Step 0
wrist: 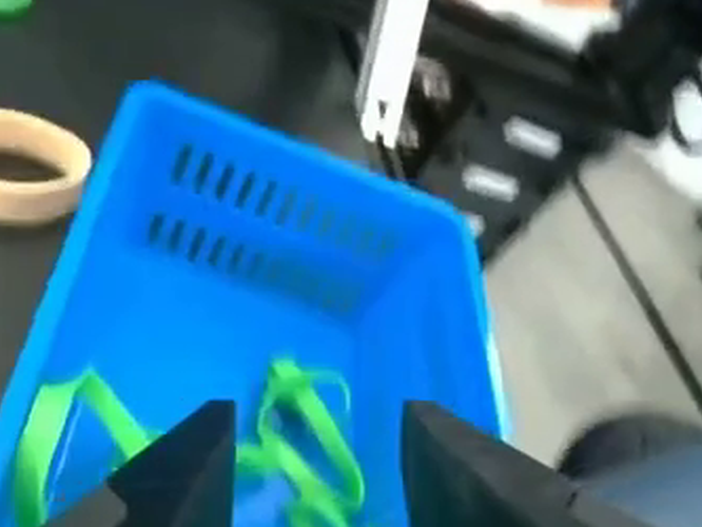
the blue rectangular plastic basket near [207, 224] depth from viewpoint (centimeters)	22.0
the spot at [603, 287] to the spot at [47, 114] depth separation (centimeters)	180.9
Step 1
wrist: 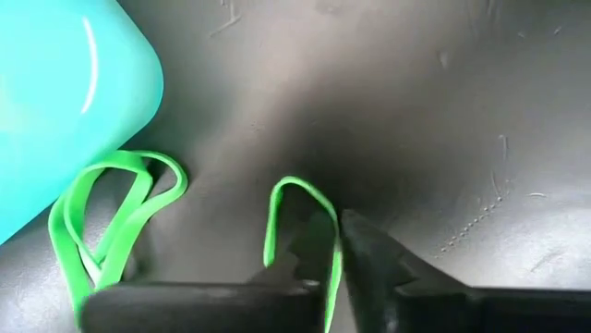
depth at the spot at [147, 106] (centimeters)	9.1
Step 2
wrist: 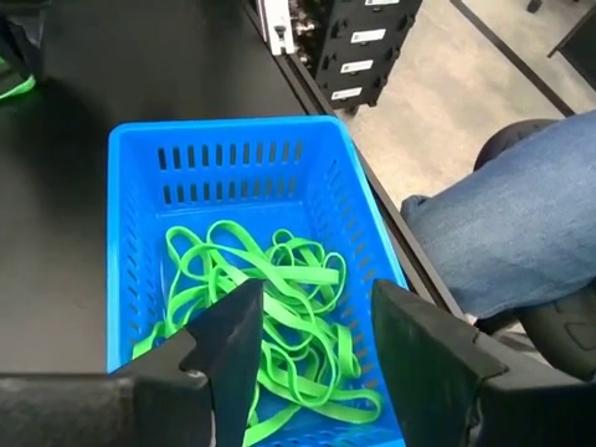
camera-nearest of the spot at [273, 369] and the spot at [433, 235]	spot at [273, 369]
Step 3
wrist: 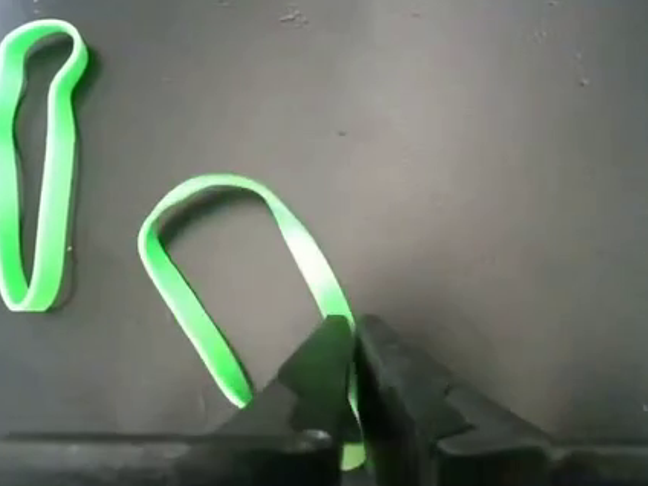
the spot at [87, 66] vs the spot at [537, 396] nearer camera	spot at [537, 396]
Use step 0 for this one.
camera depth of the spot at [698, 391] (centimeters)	192.9
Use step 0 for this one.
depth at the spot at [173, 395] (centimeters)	19.3
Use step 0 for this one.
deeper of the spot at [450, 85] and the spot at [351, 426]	spot at [450, 85]
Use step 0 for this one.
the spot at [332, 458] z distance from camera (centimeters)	20.1
